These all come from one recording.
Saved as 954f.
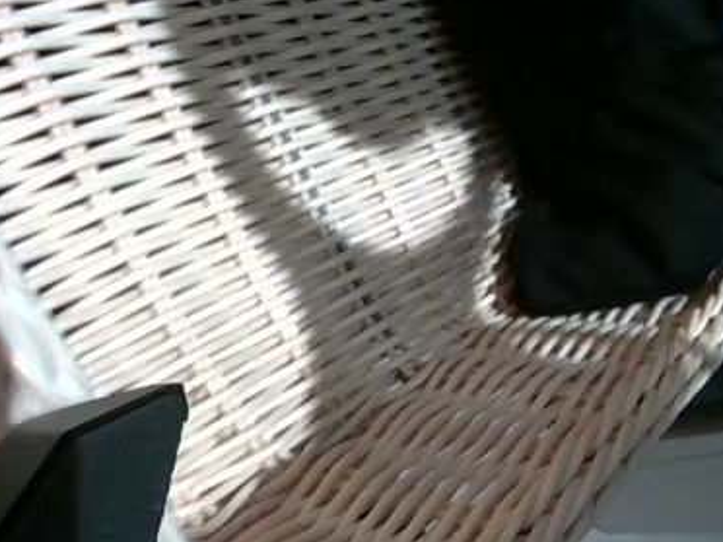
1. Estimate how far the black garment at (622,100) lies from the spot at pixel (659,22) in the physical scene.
1.0 inches
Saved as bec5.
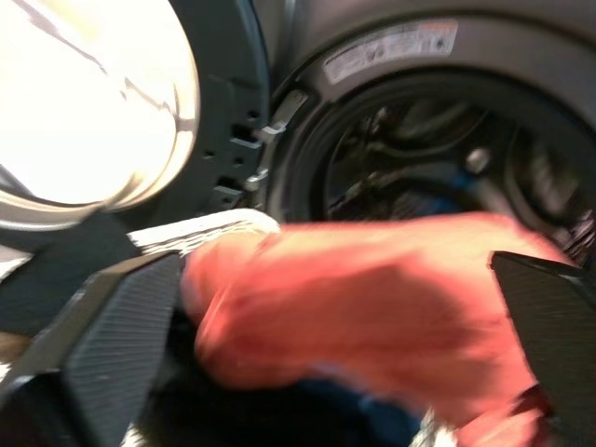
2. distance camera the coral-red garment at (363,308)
5.6 inches
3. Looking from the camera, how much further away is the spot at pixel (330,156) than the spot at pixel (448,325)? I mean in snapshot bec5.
10.8 inches
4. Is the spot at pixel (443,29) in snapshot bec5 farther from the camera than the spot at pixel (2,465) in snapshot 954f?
yes
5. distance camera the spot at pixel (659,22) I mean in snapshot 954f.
9.7 inches
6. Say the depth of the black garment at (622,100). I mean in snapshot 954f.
9.9 inches
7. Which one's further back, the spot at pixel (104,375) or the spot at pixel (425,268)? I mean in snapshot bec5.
the spot at pixel (425,268)
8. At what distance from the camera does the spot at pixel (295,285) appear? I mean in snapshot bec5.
5.7 inches
